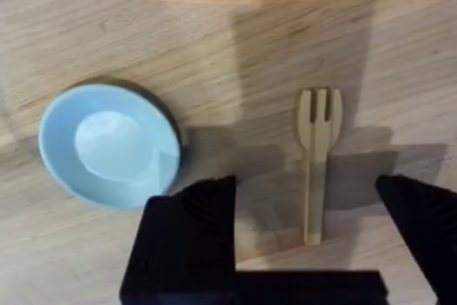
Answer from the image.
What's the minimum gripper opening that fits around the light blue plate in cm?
Around 7.8 centimetres across.
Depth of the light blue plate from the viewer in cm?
Somewhere near 18.5 centimetres.
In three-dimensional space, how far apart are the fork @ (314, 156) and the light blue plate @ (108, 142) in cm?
approx 12.4 centimetres
